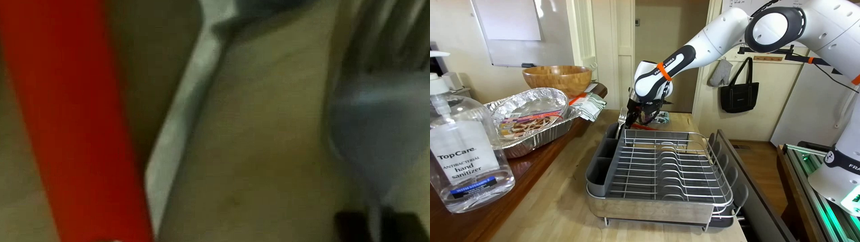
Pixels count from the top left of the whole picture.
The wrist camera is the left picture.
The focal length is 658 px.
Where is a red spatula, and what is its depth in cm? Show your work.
Location: (51, 66)
Edges: (21, 109), (119, 82)
Size in pixels = √((119 − 21)² + (109 − 82)²) = 102 px
Real size ≈ 2.0 cm
Depth = focal length × real size ÷ size in pixels = 658 × 2.0 ÷ 102 = 12.9 cm
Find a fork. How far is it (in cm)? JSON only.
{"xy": [391, 107], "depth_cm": 15.1}
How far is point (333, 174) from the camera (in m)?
0.16
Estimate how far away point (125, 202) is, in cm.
14.3
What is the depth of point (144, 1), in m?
0.13
